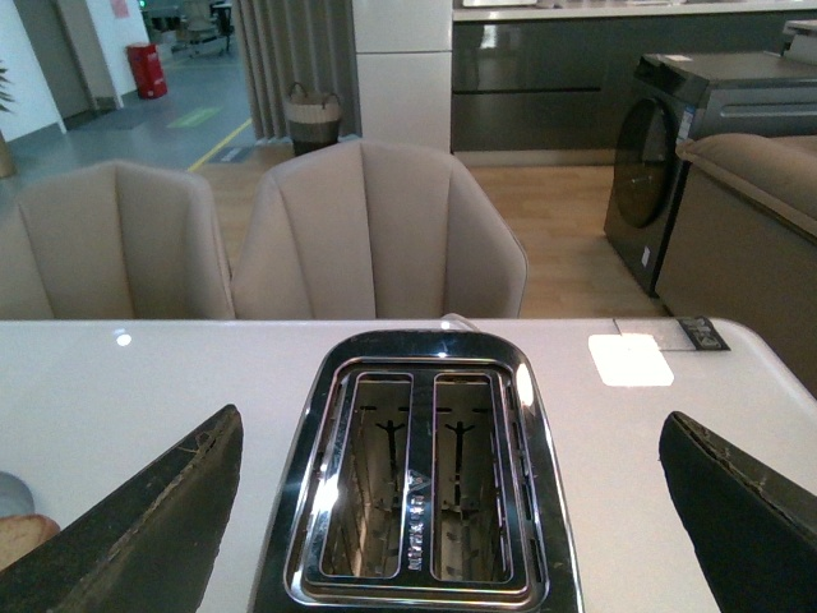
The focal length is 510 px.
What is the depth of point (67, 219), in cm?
85.5
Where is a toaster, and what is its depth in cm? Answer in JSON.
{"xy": [421, 385], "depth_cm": 33.4}
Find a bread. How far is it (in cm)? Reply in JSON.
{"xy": [19, 538], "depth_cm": 41.4}
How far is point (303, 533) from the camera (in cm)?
24.4
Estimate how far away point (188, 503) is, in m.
0.078
